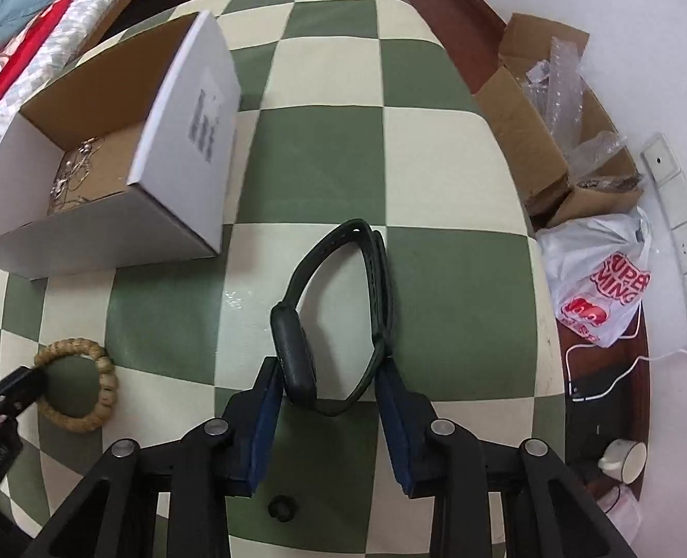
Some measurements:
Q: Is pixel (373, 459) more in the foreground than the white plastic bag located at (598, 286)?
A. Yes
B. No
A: A. Yes
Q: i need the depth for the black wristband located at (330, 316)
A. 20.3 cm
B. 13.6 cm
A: B. 13.6 cm
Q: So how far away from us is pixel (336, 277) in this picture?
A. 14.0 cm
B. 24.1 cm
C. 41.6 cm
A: A. 14.0 cm
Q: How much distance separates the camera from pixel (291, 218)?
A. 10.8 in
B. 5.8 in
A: B. 5.8 in
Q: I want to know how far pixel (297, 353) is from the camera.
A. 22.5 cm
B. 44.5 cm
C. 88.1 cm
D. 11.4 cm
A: D. 11.4 cm
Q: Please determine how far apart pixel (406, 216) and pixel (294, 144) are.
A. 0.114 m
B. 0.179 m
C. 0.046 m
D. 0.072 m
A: D. 0.072 m
